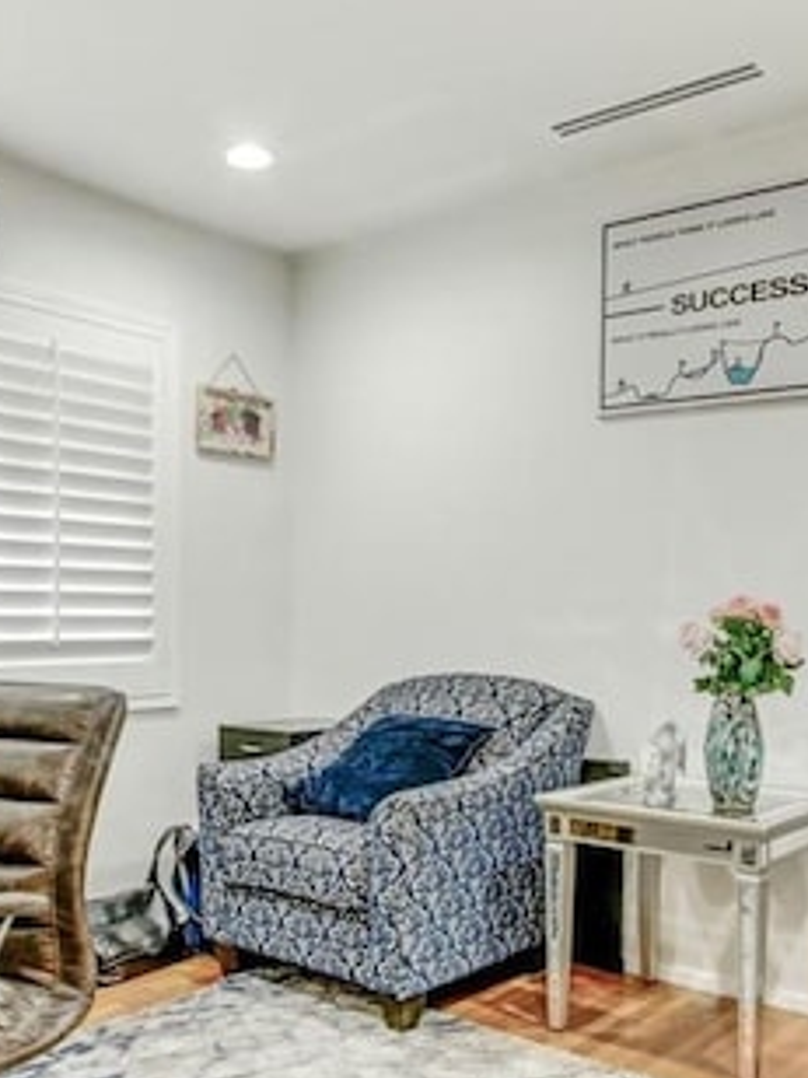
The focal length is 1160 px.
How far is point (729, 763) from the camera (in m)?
3.04
